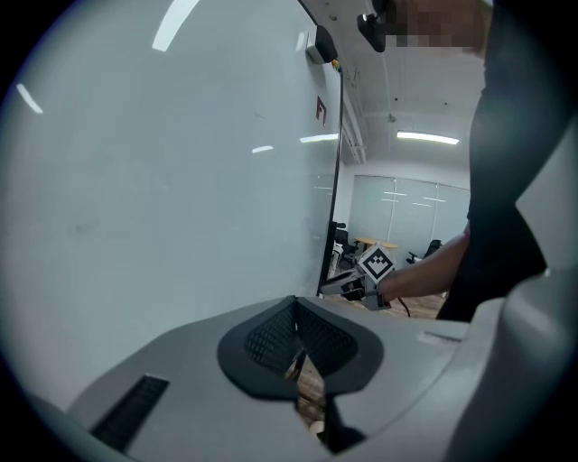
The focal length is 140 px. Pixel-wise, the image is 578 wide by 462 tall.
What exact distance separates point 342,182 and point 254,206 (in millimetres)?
3632

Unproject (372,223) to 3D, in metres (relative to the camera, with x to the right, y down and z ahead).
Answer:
(2.080, -0.191, 3.162)

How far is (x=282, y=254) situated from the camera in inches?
8.48

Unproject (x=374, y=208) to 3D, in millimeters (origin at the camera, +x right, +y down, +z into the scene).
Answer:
(2115, -557, 3114)

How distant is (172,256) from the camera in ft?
0.284

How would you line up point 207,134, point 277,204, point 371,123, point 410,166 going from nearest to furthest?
point 207,134 < point 277,204 < point 371,123 < point 410,166

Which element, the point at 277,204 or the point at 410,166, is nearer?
the point at 277,204

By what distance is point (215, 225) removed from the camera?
0.115 metres

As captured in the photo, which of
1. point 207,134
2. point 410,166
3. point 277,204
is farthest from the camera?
point 410,166

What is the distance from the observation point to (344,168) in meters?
3.328

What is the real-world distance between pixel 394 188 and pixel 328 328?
3888 mm

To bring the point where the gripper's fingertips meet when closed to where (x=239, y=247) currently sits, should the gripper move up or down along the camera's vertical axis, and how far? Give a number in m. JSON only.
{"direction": "up", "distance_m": 0.035}

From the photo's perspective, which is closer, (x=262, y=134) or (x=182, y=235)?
(x=182, y=235)

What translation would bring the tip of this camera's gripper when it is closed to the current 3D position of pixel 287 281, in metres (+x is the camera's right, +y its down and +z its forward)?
(-0.014, 0.041, 0.135)

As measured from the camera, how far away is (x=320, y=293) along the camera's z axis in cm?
36.5

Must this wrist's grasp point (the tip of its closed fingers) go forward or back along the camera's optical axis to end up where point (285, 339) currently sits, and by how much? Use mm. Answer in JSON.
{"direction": "back", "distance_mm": 22}

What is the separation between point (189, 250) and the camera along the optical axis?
3.84 inches

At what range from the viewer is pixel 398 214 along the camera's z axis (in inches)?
110.55

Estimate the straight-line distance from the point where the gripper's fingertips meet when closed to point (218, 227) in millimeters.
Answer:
94

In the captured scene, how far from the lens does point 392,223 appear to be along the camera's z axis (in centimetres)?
290.6

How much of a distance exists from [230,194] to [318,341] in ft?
0.463

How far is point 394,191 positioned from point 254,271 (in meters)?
3.843

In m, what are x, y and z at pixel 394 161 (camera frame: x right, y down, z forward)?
(2.588, -1.751, 2.708)

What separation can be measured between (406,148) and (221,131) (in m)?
4.268

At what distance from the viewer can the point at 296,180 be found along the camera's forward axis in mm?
211

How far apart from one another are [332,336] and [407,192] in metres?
3.939

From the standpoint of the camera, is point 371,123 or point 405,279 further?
point 371,123
